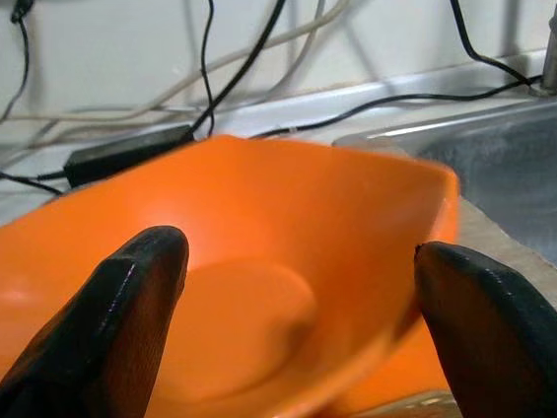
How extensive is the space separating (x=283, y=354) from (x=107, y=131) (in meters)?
0.350

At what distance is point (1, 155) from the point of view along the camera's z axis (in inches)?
16.32

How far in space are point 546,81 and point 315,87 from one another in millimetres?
249

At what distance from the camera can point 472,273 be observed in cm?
7.6

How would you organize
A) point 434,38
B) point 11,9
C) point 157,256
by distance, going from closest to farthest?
point 157,256
point 11,9
point 434,38

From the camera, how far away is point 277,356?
6.69 inches

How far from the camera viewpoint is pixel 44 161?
16.22 inches

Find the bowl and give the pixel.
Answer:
(274,223)

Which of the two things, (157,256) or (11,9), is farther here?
(11,9)

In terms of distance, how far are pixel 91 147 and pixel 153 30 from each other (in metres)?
0.138

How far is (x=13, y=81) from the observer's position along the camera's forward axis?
15.81 inches

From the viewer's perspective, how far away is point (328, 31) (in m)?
0.438

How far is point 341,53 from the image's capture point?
0.452m

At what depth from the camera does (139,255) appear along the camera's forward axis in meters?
0.078

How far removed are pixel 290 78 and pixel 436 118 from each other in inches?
6.46

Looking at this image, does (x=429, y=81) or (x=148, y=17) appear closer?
(x=148, y=17)

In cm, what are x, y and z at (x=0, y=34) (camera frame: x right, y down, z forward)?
(-27.4, -17.2, 38.3)

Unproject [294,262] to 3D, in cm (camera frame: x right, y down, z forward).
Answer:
(0.8, 2.9, 21.6)
